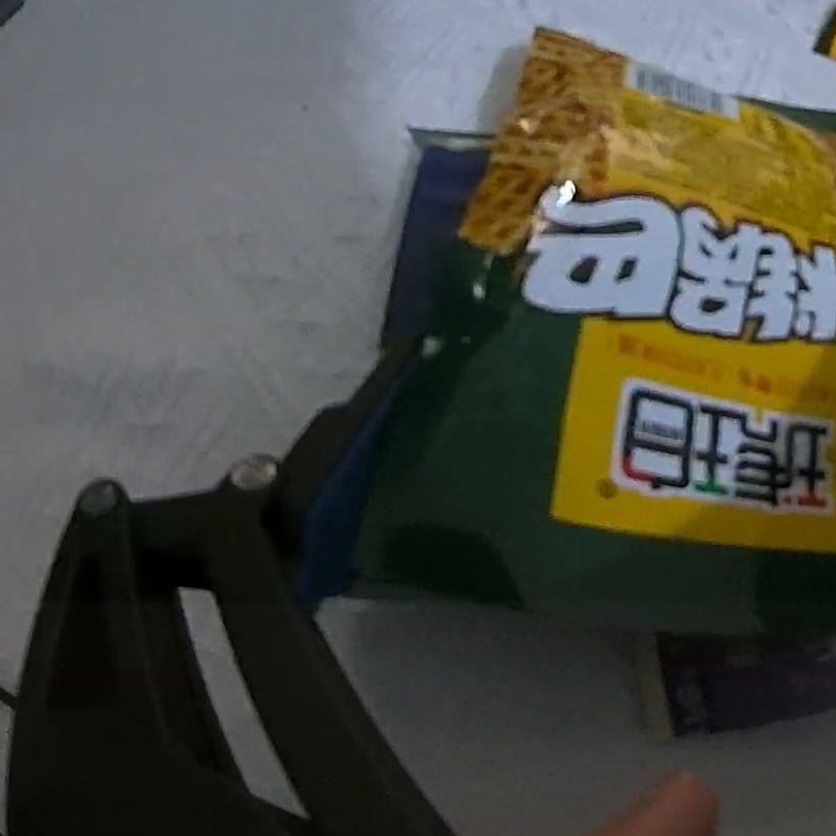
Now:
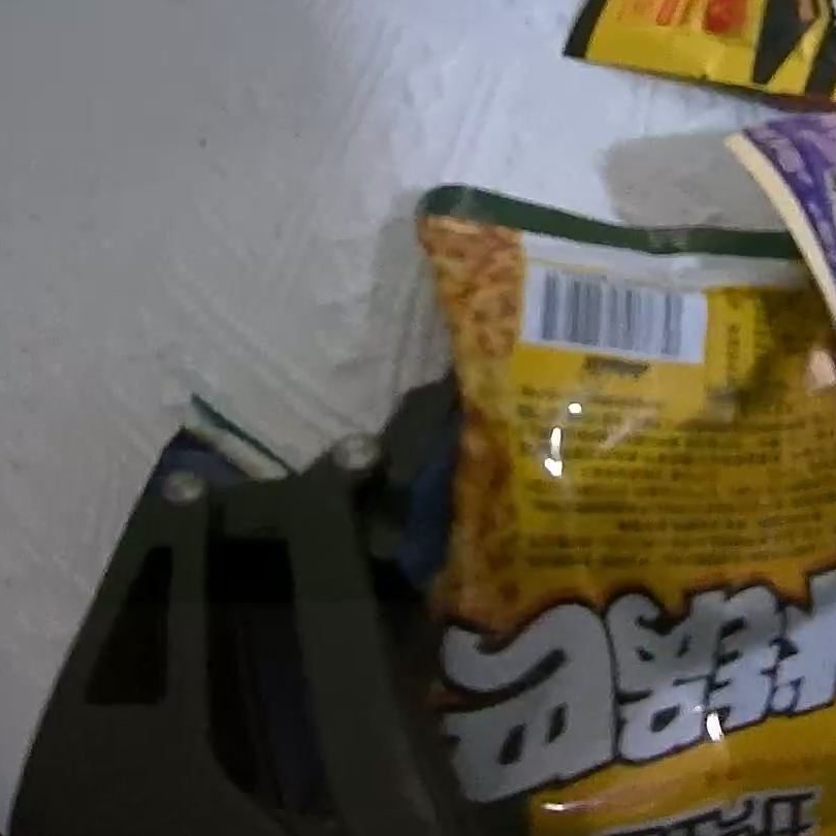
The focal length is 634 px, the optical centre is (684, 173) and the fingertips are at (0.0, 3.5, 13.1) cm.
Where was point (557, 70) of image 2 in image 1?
[809, 59]
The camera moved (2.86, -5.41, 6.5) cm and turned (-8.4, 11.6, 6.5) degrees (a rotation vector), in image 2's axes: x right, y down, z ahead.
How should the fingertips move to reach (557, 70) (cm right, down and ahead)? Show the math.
Match in image 1: (809, 59)
Lens distortion: small
Without the rotation = (809, 59) rotated by (8.4, -11.6, -6.5) degrees = (662, -44)
Parallax in y = -44 - 70 = -114 px
Pixels from centre = -44 - 173 = -217 px
Depth = (focal length × move down - pixels from centre × move ahead) / parallax = (634 × (-5.41) - (-217) × 6.5) / (-114) = (-3429.94 - (-1410.5)) / (-114) = -2019.44 / (-114) = 17.7 cm
Right of the camera = (x - centre x) × depth / focal length = (557 - 684) × 17.7 / 634 = -3.5 cm
Down from the camera = (y - centre y) × depth / focal length = (70 - 173) × 17.7 / 634 = -2.9 cm
From the fingertips = (right, down, depth) - fingertips = (-3.5, -2.9, 17.7) - (0.0, 3.5, 13.1) = (-3.5, -6.4, 4.6) cm
Between the fingers? no
